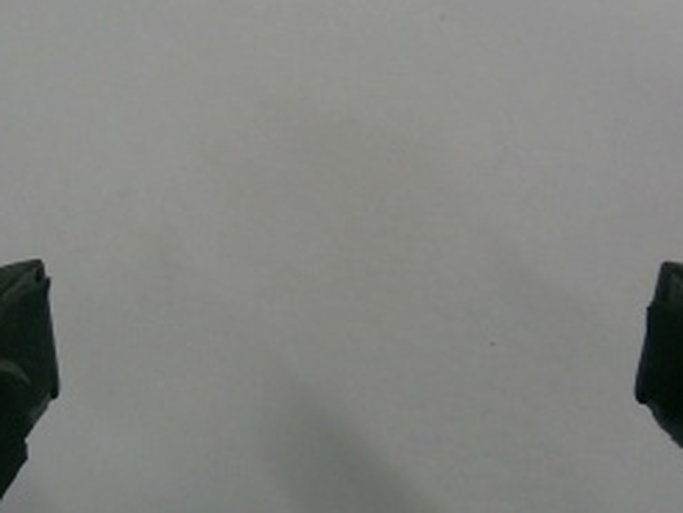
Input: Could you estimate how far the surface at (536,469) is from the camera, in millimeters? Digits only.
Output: 162
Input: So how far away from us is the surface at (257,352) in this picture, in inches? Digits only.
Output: 6.5
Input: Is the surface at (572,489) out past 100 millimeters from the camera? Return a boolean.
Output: True
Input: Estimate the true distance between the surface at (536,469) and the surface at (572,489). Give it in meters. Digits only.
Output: 0.010
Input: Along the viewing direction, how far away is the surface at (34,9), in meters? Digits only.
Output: 0.214
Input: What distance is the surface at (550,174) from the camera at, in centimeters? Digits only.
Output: 21.2
